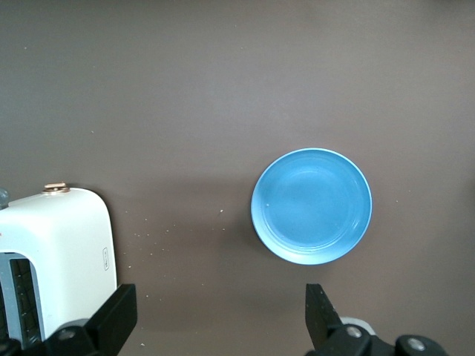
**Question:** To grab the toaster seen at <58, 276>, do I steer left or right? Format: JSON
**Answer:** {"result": "left"}

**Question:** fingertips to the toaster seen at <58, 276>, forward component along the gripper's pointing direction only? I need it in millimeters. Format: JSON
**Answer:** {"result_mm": 193}

